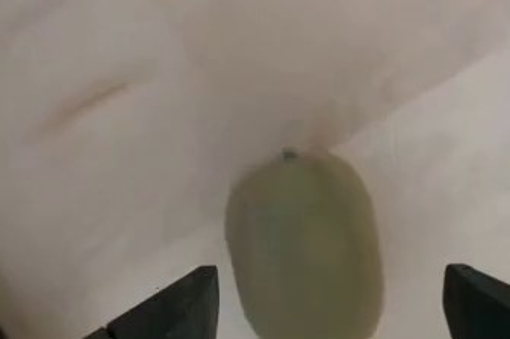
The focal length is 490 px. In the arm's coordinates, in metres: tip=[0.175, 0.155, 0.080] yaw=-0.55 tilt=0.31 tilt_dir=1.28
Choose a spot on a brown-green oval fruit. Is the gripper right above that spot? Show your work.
Brown-green oval fruit: at (301, 233)
Going straight down, the gripper lands at: (328, 248)
Gap right in the image ≈ -0.008 m
Gap up in the image ≈ 0.006 m
Image right, in the arm's axes = (cos(yaw), sin(yaw)) = (cos(-0.55), sin(-0.55)) = (0.853, -0.523)
Image up, in the arm's axes = (-sin(yaw), cos(yaw)) = (0.523, 0.853)
Move = gap right · image right + gap up · image up = -0.008 · (0.853, -0.523) + 0.006 · (0.523, 0.853) = (-0.004, 0.009) m
New position = tip + move = (0.175, 0.155) + (-0.004, 0.009) = (0.171, 0.164) m
Distance to move = √((-0.004)² + 0.009²) = 0.010 m
Lined up (within 0.02 m)? 0.010 < 0.02, so yes
